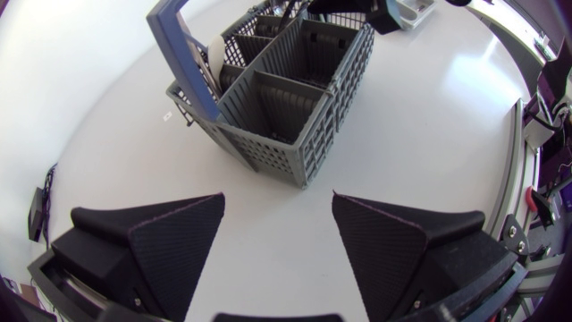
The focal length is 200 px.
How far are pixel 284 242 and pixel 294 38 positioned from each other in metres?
0.236

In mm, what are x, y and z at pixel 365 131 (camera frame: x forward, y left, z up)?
(245, -115, 18)

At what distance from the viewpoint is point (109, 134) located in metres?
0.364

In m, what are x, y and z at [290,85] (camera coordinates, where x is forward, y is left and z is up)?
(0.178, -0.012, 0.055)

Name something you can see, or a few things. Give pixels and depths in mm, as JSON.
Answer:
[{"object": "basket", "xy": [278, 106], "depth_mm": 202}]

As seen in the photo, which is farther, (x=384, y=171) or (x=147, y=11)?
(x=147, y=11)

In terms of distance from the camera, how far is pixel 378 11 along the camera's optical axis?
10.2cm

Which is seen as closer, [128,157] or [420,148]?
[420,148]

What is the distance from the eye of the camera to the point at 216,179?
10.09 inches

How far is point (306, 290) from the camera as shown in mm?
176

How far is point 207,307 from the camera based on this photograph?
0.179m

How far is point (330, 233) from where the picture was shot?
20.0 cm

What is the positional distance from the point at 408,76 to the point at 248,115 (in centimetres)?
27.0

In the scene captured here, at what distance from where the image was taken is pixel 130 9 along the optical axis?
1.249ft

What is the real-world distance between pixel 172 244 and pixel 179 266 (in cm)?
1.1

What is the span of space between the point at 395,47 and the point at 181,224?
41.6 cm

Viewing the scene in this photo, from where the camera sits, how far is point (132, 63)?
50.1 cm

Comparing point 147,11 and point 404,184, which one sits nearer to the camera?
point 404,184
